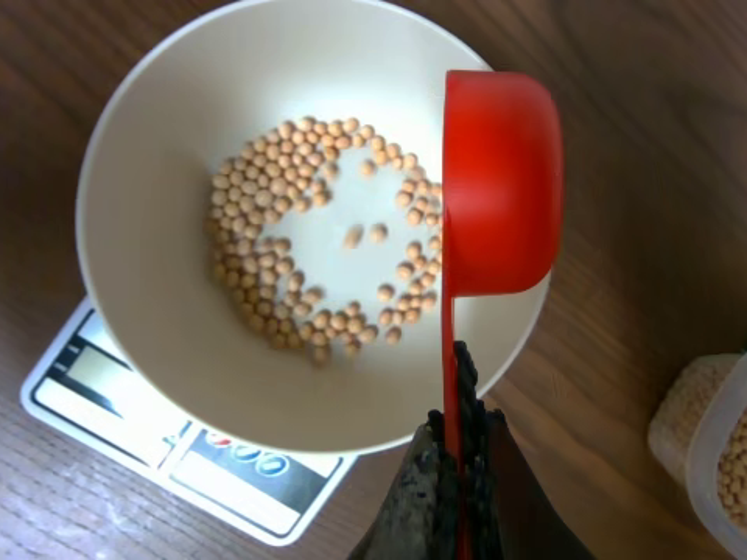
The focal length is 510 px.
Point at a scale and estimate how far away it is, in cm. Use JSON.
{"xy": [266, 489], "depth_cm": 25.8}
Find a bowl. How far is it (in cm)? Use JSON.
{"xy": [273, 61], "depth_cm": 20.1}
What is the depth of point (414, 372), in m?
0.22
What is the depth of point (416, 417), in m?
0.20
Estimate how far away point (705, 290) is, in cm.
34.0
